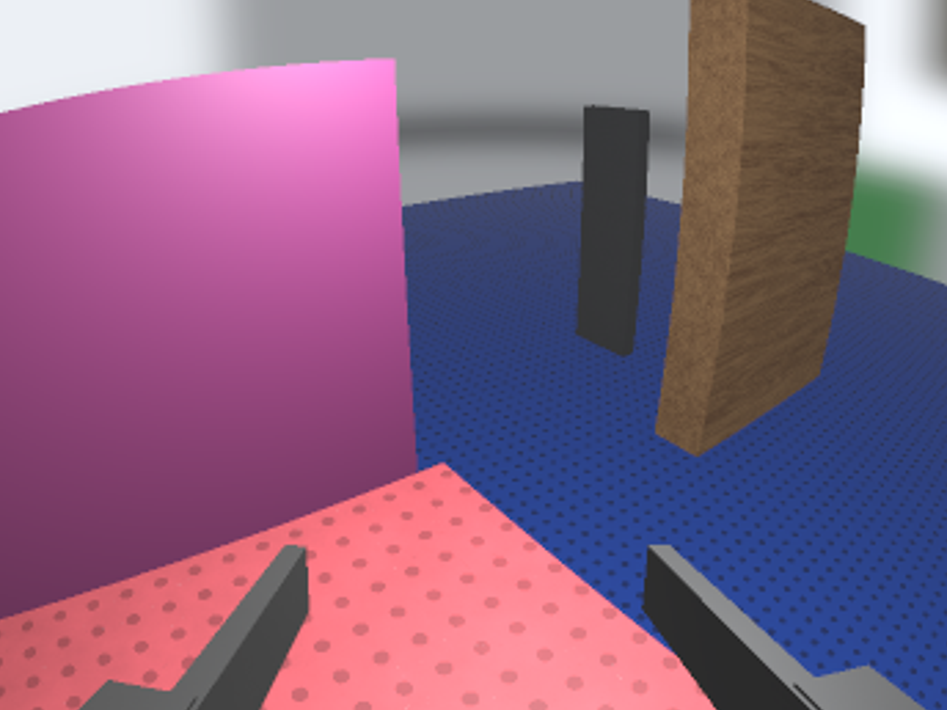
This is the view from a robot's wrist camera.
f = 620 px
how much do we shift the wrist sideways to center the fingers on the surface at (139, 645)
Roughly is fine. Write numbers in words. left by twenty-six centimetres
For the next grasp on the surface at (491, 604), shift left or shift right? right
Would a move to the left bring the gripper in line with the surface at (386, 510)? yes
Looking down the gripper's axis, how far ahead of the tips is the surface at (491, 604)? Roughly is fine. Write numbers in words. thirty-one centimetres
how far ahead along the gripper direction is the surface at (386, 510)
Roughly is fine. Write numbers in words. forty-three centimetres
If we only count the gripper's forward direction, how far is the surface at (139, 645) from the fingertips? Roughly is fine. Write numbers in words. twenty-six centimetres
